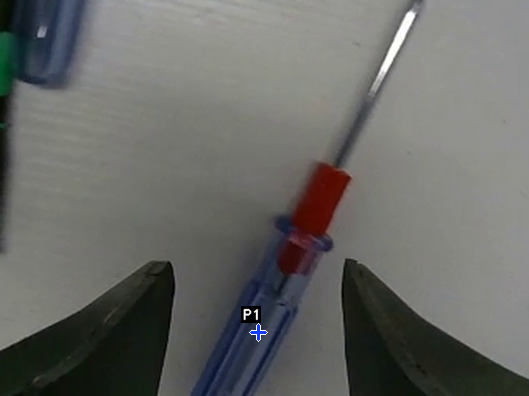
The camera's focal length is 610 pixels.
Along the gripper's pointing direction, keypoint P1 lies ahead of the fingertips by 0.032 metres.
